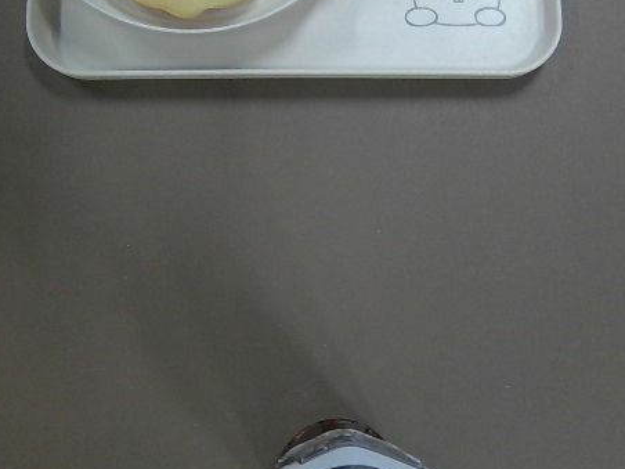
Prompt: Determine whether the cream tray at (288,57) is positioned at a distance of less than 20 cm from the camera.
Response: no

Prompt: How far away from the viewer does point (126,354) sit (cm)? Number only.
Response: 35.0

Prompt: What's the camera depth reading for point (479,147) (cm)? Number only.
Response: 37.3

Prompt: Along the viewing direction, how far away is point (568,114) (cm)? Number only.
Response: 37.7

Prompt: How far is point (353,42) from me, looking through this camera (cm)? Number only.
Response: 38.0

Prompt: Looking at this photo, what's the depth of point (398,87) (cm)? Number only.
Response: 37.9

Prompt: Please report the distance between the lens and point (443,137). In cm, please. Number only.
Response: 37.4

